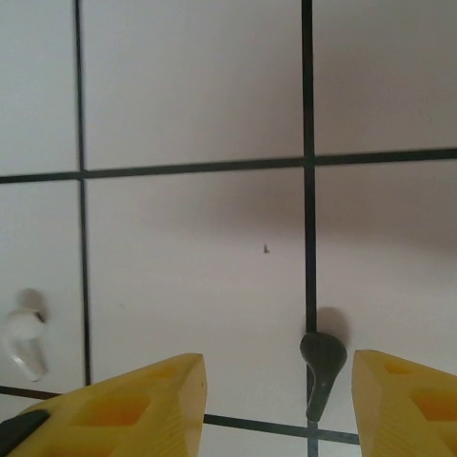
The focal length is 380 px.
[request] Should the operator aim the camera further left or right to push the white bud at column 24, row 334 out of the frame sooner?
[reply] right
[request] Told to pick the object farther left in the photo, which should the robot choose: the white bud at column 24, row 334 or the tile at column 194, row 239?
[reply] the white bud
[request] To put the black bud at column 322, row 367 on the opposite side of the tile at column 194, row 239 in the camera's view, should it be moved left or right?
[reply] left
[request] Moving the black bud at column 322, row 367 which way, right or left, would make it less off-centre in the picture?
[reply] left
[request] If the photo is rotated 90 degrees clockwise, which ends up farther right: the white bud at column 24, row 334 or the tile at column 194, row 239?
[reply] the tile
